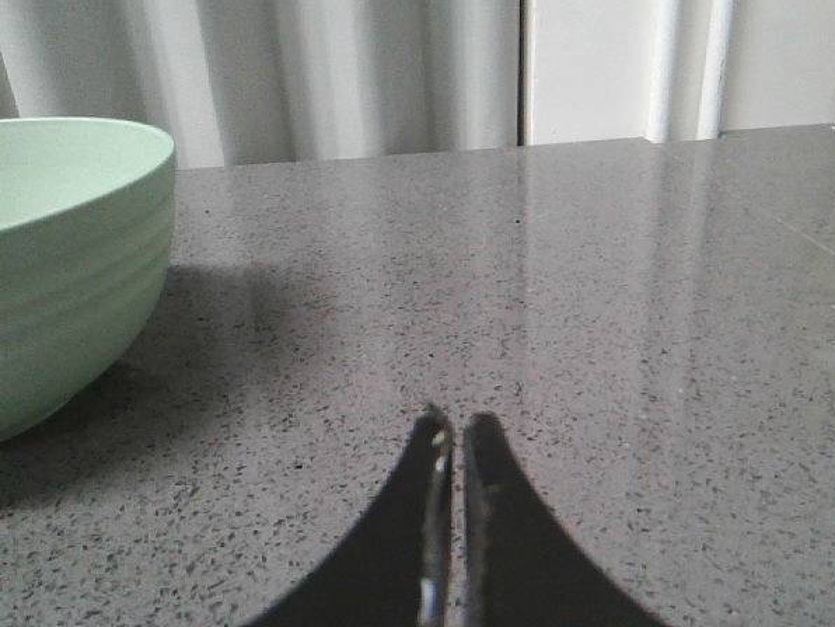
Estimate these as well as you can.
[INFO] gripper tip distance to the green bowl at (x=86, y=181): 0.30 m
